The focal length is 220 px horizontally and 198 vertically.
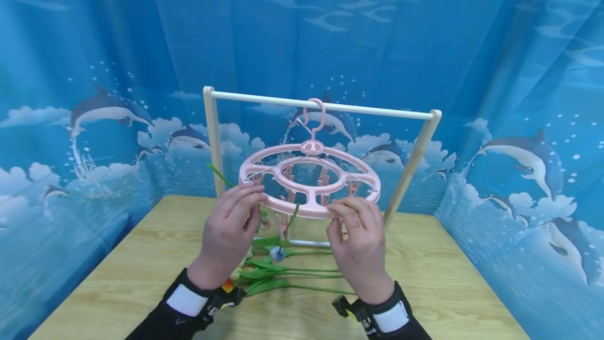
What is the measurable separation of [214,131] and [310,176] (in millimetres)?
362

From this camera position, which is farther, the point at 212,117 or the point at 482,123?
the point at 482,123

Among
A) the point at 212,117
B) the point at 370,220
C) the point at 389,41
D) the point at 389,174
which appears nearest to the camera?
the point at 370,220

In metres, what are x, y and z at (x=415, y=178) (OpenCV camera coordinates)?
(0.367, 0.031, 0.731)

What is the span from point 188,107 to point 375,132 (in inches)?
19.93

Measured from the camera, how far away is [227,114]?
23.85 inches

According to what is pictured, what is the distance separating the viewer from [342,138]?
64.6 centimetres

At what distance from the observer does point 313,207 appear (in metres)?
0.369

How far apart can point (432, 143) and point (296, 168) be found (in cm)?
40.2

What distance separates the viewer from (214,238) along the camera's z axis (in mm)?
321

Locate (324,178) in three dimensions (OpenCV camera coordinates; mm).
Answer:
(57, 24, 580)

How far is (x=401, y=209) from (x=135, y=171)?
86.7cm

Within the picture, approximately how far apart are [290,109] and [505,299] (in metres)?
0.792

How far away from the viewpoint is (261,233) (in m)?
0.570

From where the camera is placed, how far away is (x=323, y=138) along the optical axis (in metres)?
0.642

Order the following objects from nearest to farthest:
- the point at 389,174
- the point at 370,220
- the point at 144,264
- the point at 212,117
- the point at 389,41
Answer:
1. the point at 370,220
2. the point at 212,117
3. the point at 389,41
4. the point at 144,264
5. the point at 389,174

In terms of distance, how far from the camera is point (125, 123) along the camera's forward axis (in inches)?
22.17

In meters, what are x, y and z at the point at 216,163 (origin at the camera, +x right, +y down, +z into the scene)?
(-0.187, -0.017, 0.486)

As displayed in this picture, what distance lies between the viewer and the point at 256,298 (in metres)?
0.503

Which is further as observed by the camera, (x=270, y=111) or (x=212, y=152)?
(x=270, y=111)

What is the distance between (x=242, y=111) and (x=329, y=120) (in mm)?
234

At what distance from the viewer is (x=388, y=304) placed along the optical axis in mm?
321

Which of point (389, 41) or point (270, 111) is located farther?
point (270, 111)
